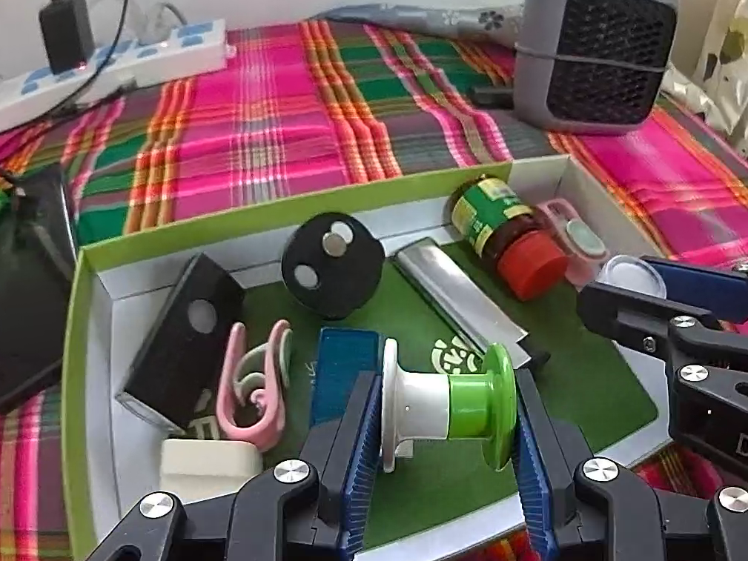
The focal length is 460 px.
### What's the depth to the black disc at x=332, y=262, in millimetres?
178 millimetres.

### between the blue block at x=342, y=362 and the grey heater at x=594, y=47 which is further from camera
The grey heater.

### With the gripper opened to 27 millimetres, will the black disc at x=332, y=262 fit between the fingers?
No.

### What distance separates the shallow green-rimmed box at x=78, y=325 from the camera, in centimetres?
12.8 centimetres.

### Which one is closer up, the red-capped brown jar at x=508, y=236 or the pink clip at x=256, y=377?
The pink clip.

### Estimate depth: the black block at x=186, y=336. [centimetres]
14.1 centimetres.

